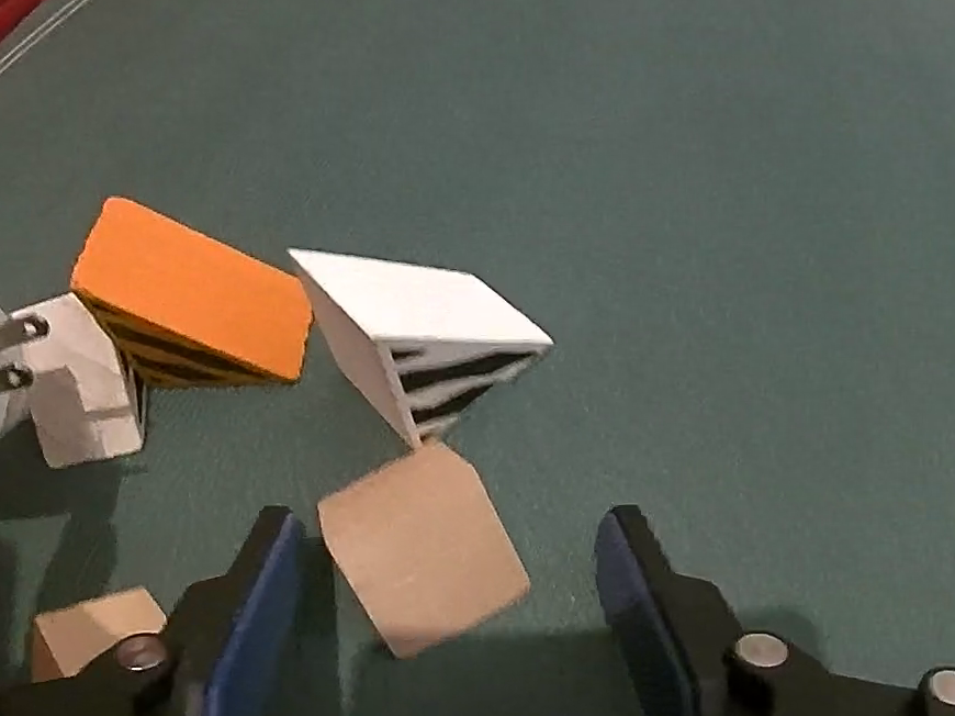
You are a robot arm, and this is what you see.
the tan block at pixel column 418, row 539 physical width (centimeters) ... 3
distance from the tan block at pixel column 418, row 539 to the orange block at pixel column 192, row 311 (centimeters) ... 7
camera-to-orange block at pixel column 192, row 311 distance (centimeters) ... 14
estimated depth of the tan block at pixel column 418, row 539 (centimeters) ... 11
